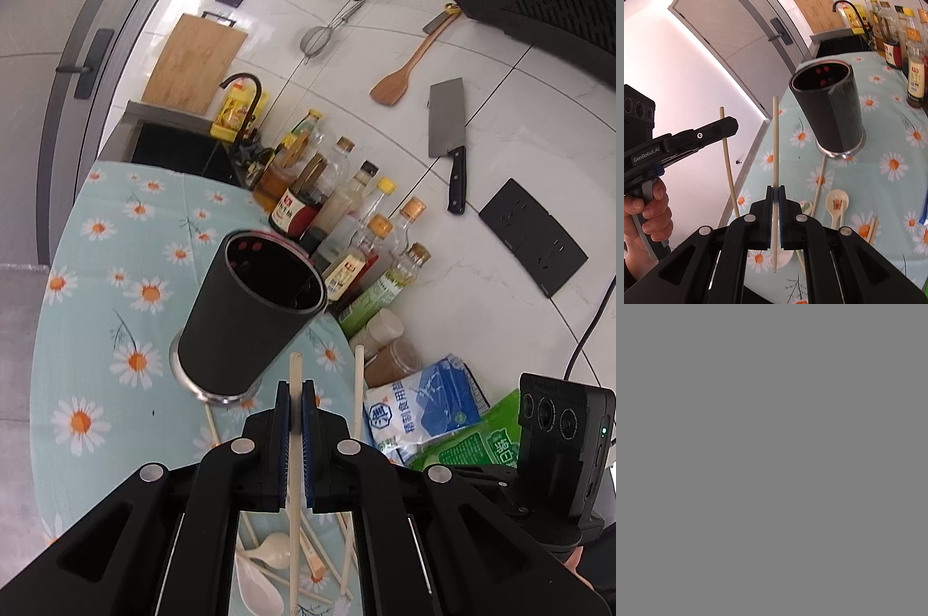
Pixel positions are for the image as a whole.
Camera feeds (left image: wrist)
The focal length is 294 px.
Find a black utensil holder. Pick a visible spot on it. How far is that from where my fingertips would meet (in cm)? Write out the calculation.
Where the fingertips would meet: at (297, 393), depth ≈ 13.1 cm
Black utensil holder: at (249, 313), depth ≈ 22.5 cm
Forward = object depth − fingertip depth = 22.5 − 13.1 = 9.4 cm
Right of the fingertips ≈ -3.7 cm
Down from the fingertips ≈ -3.8 cm
Total distance = √(forward² + right² + down²) = √(9.4² + (-3.7)² + (-3.8)²) = 10.8 cm
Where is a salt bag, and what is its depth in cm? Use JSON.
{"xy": [429, 407], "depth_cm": 38.8}
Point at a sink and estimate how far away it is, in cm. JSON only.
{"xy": [182, 142], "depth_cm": 86.2}
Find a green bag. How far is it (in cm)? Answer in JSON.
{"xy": [472, 445], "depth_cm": 33.4}
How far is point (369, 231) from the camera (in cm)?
43.8
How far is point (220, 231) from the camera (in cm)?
53.7
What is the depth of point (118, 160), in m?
0.516
